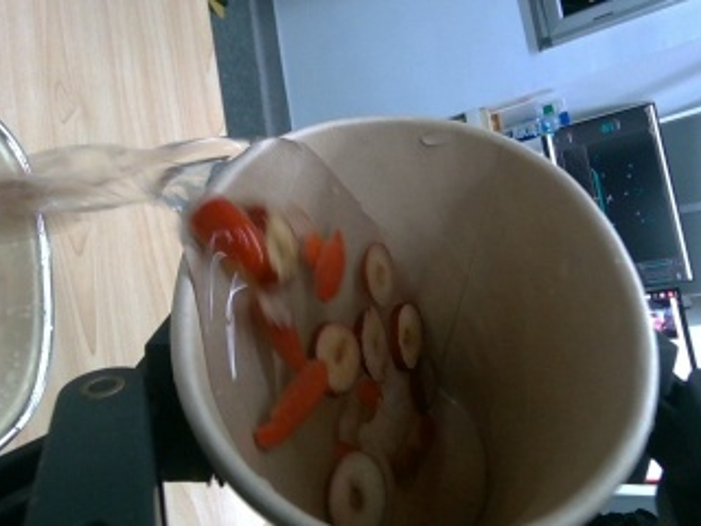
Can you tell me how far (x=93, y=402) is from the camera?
6.4 cm

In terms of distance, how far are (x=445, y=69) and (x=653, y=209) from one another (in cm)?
83.7

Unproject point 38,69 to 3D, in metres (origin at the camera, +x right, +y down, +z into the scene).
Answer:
(-0.222, -0.138, 0.334)

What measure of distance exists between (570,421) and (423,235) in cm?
5.6

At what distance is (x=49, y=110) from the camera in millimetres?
335

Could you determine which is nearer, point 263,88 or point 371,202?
point 371,202

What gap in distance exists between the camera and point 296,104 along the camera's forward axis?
1638 mm

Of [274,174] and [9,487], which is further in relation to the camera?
[274,174]

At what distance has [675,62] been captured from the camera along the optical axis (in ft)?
4.085

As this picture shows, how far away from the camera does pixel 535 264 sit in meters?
0.096

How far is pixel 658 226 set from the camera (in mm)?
1564

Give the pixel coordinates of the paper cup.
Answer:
(496, 318)

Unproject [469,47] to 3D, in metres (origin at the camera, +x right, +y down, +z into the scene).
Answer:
(0.342, -0.619, 1.362)

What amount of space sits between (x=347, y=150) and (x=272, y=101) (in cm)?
167.2

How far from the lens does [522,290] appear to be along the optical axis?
0.103m

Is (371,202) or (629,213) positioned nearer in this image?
(371,202)

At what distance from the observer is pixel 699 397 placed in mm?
63
